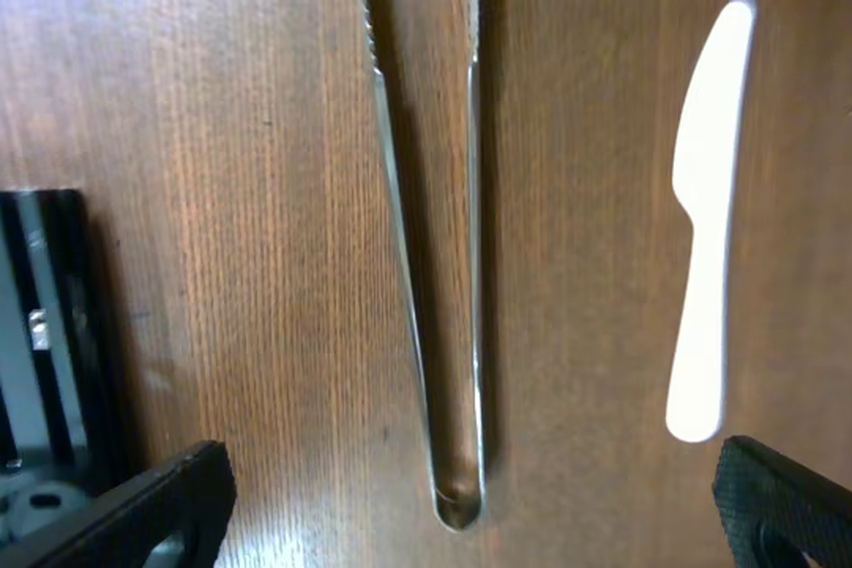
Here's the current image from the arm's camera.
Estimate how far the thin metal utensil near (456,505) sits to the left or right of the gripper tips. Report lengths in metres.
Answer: 0.009 m to the left
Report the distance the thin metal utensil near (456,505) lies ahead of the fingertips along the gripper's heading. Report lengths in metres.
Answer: approx. 0.090 m
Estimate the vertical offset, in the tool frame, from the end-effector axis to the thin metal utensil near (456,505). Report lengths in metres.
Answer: 0.115 m down
